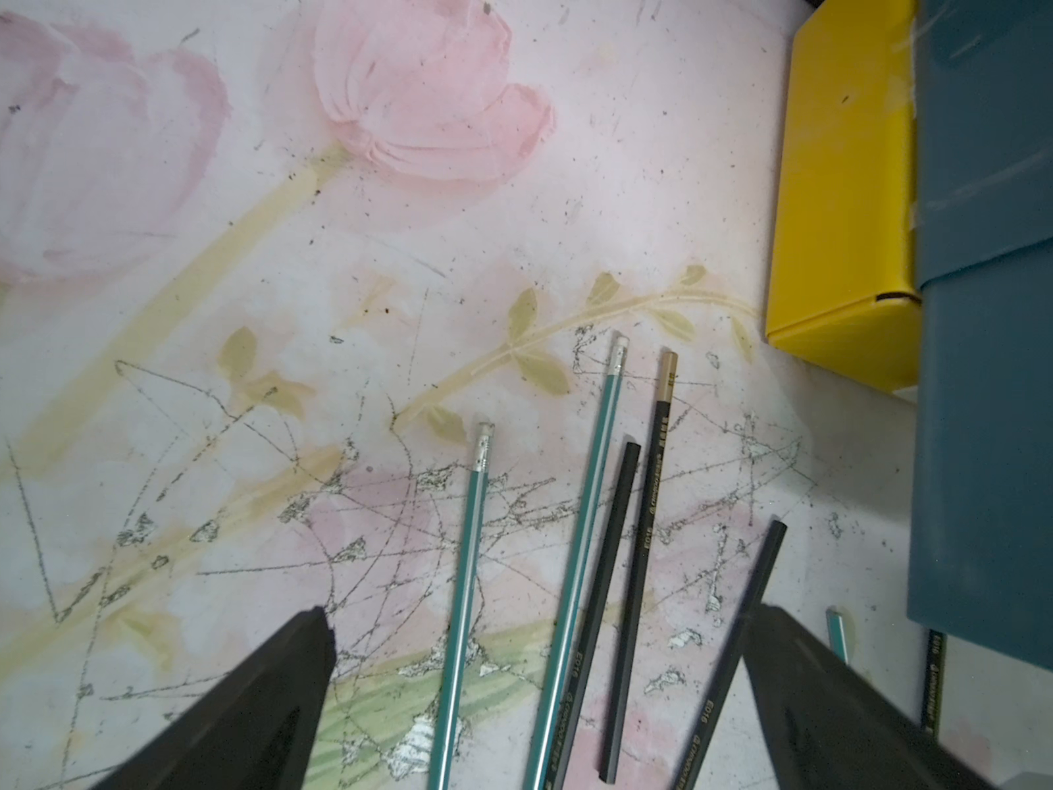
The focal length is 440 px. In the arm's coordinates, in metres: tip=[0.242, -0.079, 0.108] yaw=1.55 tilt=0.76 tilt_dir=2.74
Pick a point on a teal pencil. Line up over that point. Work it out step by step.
Teal pencil: at (555, 679)
Going straight down, the gripper lands at: (466, 570)
Offset right in the picture ≈ 0.038 m
Offset up in the picture ≈ -0.042 m
Picture right, in the arm's axes = (cos(yaw), sin(yaw)) = (cos(1.55), sin(1.55)) = (0.021, 1.000)
Picture up, in the arm's axes = (-sin(yaw), cos(yaw)) = (-1.000, 0.021)
Move = offset right × picture right + offset up × picture up = 0.038 × (0.021, 1.000) + (-0.042) × (-1.000, 0.021) = (0.043, 0.037) m
Target = tip + move = (0.242, -0.079) + (0.043, 0.037) = (0.285, -0.042) m
Length of the move = √(0.043² + 0.037²) = 0.057 m
Lined up before the move (within 0.02 m)? 0.057 ≥ 0.02, so no
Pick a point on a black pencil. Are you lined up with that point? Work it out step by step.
Black pencil: at (624, 656)
Going straight down, the gripper lands at: (466, 570)
Offset right in the picture ≈ 0.070 m
Offset up in the picture ≈ -0.038 m
Picture right, in the arm's axes = (cos(yaw), sin(yaw)) = (cos(1.55), sin(1.55)) = (0.021, 1.000)
Picture up, in the arm's axes = (-sin(yaw), cos(yaw)) = (-1.000, 0.021)
Move = offset right × picture right + offset up × picture up = 0.070 × (0.021, 1.000) + (-0.038) × (-1.000, 0.021) = (0.039, 0.069) m
Target = tip + move = (0.242, -0.079) + (0.039, 0.069) = (0.281, -0.010) m
Length of the move = √(0.039² + 0.069²) = 0.079 m
Lined up (within 0.02 m)? 0.079 ≥ 0.02, so no
